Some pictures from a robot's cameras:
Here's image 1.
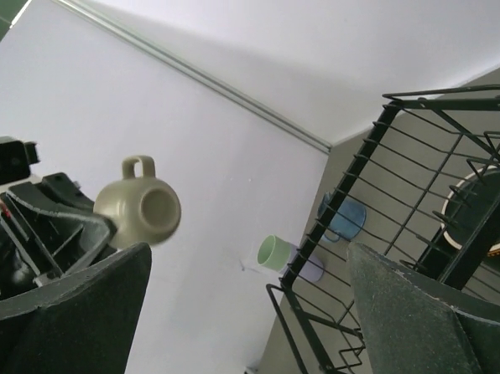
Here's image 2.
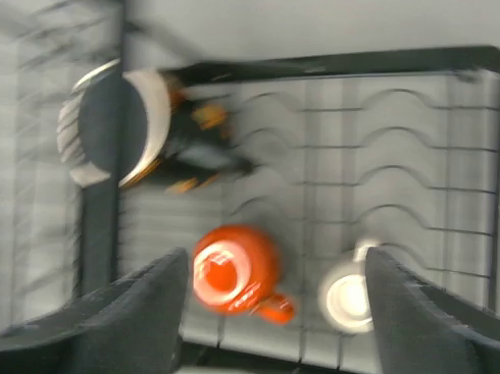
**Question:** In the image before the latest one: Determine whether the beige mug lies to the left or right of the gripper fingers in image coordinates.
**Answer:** left

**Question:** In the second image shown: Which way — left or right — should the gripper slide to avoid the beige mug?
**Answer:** left

